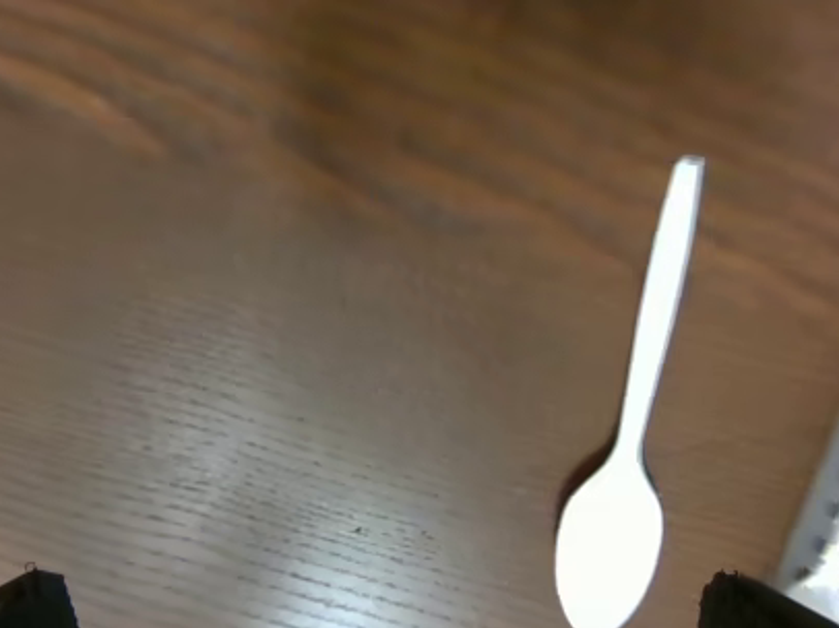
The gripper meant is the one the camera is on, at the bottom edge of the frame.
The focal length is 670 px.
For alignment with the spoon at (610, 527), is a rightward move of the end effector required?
Yes.
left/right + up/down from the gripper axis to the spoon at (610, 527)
Right 84 mm, down 83 mm.
